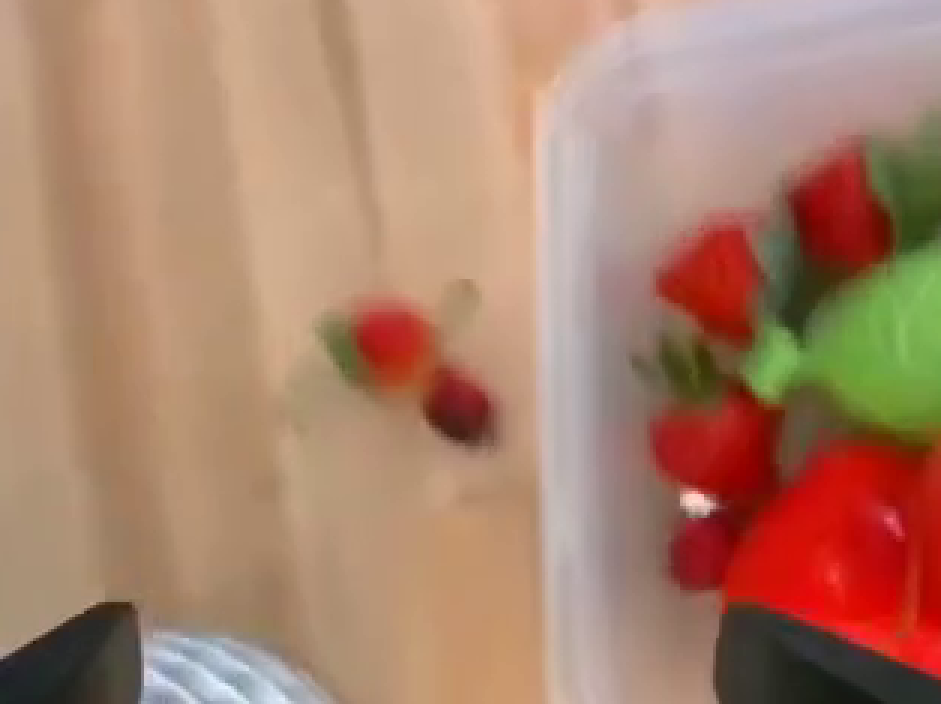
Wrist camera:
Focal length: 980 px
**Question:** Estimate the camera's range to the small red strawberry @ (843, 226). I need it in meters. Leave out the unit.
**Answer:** 0.233

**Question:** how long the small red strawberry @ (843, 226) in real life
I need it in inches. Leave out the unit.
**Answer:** 1.1

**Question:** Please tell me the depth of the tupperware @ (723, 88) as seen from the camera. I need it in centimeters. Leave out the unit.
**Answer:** 27.4

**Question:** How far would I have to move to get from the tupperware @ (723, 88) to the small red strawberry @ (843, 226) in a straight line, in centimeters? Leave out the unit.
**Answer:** 6.5

